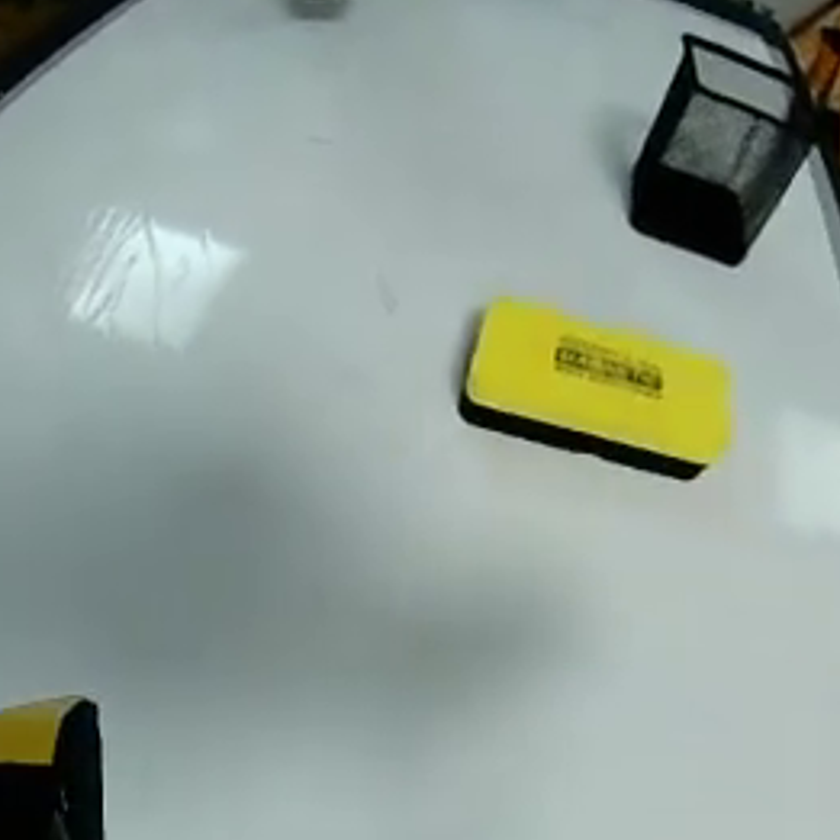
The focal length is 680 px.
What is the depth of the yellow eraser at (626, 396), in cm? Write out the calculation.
True span: about 11.0 cm
Edges: (475, 355), (729, 425)
Apparent span = sqrt((729 - 475)^2 + (425 - 355)^2) = 263 px
Distance = focal length * true span / apparent span = 680 * 11.0 / 263 = 28.4 cm
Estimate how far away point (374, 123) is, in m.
0.374
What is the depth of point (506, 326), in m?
0.272
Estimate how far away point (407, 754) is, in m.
0.202
